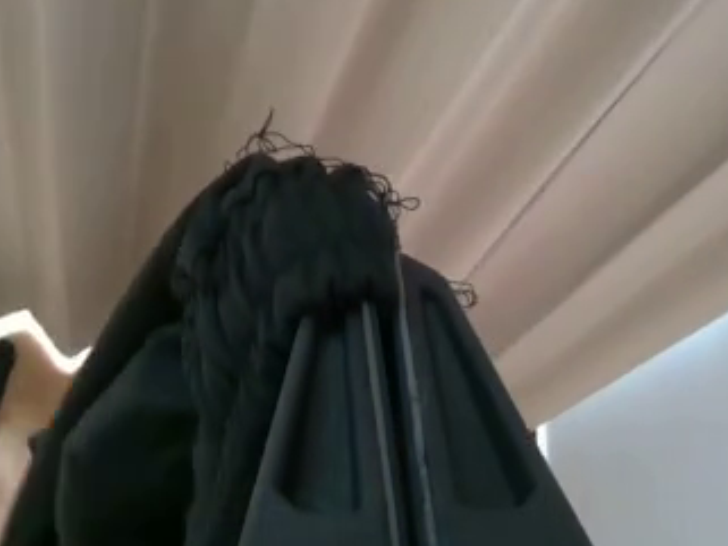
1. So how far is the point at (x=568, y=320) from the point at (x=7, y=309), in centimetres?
about 82.9 cm
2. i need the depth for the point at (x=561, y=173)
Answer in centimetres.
about 72.9 cm
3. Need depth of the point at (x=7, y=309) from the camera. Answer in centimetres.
about 109.9 cm
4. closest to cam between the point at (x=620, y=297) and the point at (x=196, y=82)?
the point at (x=196, y=82)
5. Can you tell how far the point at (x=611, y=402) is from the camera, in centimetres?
about 129.8 cm
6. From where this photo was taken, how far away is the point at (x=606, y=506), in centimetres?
about 125.5 cm
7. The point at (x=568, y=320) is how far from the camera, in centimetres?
about 99.5 cm
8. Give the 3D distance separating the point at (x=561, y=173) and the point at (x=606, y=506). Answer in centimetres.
about 75.7 cm
